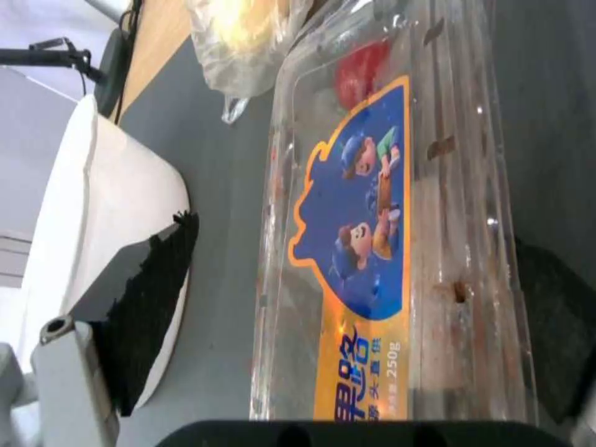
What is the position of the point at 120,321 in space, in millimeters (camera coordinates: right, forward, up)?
(-46, 77, -19)

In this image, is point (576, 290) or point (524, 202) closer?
point (576, 290)

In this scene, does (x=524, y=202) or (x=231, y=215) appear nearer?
(x=524, y=202)

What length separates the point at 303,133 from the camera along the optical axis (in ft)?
0.504

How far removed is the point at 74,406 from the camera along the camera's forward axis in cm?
6.0

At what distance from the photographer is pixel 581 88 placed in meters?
0.112

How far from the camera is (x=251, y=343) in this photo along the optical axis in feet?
0.661

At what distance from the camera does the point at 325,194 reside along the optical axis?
135 millimetres

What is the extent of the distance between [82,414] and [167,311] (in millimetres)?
43

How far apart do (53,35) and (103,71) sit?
0.856 ft

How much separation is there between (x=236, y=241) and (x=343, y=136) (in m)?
0.126

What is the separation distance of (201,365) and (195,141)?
0.168 m

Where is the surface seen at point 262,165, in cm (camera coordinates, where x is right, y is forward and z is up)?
(-2.8, 22.8, 3.3)

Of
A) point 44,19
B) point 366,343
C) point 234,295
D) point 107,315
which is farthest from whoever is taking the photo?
point 44,19

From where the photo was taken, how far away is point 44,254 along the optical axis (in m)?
0.341

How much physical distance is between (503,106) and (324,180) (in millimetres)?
79

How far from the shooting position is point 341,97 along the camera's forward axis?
0.141 meters

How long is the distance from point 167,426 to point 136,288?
21.6 centimetres

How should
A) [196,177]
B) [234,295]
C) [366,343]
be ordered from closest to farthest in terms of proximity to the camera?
1. [366,343]
2. [234,295]
3. [196,177]

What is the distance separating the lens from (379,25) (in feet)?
0.438

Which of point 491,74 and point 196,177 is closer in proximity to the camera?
point 491,74

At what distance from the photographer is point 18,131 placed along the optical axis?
877mm

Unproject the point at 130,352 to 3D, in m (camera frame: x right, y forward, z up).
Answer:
(-0.046, 0.081, -0.026)
